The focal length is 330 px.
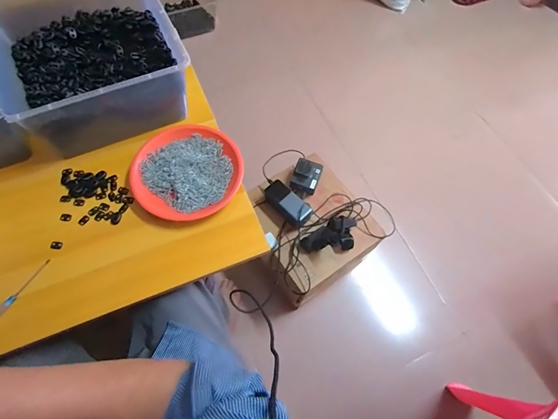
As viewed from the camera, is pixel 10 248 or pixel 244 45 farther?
pixel 244 45

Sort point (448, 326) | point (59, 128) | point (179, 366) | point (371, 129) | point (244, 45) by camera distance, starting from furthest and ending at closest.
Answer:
point (244, 45) > point (371, 129) > point (448, 326) > point (59, 128) > point (179, 366)

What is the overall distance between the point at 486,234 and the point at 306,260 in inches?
27.19

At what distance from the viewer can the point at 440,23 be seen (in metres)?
1.688

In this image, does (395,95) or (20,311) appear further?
(395,95)

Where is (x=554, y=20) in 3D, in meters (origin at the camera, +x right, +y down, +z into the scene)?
(1.378, -0.946, 1.697)

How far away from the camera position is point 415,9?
1.697 meters

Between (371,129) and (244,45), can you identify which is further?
(244,45)

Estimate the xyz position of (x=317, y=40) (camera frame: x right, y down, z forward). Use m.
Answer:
(0.177, -0.781, 1.542)

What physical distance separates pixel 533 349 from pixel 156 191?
4.114 ft

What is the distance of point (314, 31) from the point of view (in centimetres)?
155.5

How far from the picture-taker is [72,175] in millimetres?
591

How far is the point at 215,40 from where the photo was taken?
1.494 m

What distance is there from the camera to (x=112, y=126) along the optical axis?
2.091 feet

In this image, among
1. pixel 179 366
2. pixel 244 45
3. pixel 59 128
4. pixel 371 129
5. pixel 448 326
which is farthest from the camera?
pixel 244 45

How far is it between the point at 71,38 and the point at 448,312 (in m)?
1.189

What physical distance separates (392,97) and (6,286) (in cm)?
140.2

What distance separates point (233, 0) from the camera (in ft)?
5.016

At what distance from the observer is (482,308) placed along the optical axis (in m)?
0.993

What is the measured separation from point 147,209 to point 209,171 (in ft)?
0.410

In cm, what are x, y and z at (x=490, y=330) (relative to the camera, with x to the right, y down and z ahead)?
(59.6, 34.0, 95.2)

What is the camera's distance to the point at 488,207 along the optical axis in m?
1.169

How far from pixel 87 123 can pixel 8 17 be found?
26.4cm
